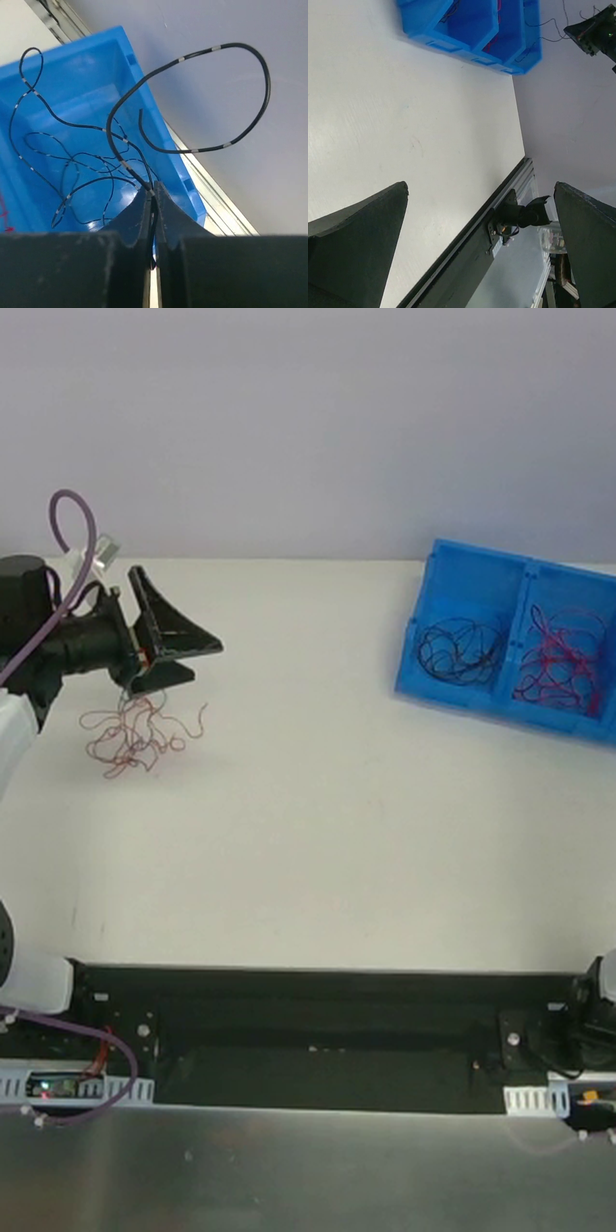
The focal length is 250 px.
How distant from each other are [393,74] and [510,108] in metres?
0.474

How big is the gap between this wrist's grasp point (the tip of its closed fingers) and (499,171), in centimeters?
60.7

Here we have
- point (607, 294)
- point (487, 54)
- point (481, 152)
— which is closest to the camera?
point (607, 294)

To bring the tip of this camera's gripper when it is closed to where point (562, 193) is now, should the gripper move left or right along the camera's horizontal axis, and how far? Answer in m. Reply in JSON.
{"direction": "right", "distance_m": 0.043}

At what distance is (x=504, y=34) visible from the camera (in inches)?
24.78

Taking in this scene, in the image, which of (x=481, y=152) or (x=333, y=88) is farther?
(x=481, y=152)

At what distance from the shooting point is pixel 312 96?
32.4cm

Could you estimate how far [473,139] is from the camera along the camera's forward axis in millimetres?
625

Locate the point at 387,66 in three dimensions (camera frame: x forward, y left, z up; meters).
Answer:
(0.417, 0.120, 0.141)

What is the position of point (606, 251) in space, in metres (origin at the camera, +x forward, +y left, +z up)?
(0.082, -0.050, -0.034)

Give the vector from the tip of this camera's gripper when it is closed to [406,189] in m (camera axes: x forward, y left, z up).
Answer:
(0.003, 0.043, -0.002)

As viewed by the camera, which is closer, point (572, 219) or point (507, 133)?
point (572, 219)

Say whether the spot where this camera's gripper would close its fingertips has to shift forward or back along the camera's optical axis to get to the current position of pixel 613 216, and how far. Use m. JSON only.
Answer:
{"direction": "back", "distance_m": 0.062}

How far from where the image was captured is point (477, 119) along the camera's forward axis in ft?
2.114

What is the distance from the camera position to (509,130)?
80.2 cm

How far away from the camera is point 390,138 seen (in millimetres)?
419

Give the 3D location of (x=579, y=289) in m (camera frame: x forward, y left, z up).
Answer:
(0.106, -0.052, -0.060)

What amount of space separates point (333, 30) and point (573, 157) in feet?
2.606

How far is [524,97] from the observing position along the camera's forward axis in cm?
88.2

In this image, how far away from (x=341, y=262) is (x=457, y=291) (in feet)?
1.785

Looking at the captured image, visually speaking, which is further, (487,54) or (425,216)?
(487,54)

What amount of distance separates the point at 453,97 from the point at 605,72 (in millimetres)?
491

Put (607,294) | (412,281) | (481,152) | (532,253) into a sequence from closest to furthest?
(607,294) → (412,281) → (481,152) → (532,253)

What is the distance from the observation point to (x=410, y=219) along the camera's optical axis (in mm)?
452

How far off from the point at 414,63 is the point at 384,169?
0.201 meters

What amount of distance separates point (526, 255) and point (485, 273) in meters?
0.308

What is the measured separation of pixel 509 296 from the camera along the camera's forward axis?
0.780m
